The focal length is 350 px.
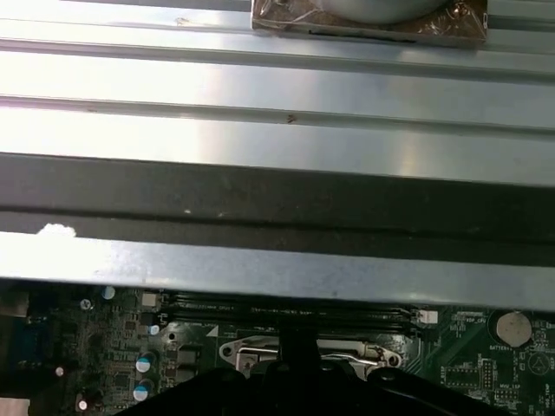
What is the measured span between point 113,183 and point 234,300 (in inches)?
6.08

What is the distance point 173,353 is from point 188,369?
0.043 feet

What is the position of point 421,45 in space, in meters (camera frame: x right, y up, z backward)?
(0.101, 0.115, -0.236)

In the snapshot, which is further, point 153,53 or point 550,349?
point 153,53

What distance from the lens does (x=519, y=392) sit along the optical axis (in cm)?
19.4

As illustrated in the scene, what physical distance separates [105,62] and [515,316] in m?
0.30

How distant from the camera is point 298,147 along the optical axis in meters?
0.23

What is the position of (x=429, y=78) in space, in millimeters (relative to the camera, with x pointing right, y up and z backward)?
(106, 92, -235)

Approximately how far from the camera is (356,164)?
0.753ft

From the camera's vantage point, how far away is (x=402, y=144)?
231 mm

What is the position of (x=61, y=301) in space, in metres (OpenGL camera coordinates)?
(-0.122, -0.051, -0.194)

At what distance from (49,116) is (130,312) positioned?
0.466 feet

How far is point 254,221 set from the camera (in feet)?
0.16

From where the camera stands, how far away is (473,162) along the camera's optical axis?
0.23 m

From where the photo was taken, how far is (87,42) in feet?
0.76

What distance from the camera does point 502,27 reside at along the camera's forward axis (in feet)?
0.78

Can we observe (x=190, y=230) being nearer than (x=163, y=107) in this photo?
Yes

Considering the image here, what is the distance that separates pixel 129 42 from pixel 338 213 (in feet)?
0.79

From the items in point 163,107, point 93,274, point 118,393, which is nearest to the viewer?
point 93,274

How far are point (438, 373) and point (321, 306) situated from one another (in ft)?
0.25

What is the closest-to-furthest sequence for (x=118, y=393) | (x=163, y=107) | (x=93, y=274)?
(x=93, y=274) → (x=118, y=393) → (x=163, y=107)

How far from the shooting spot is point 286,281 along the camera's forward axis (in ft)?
0.17

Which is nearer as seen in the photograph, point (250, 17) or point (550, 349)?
point (550, 349)
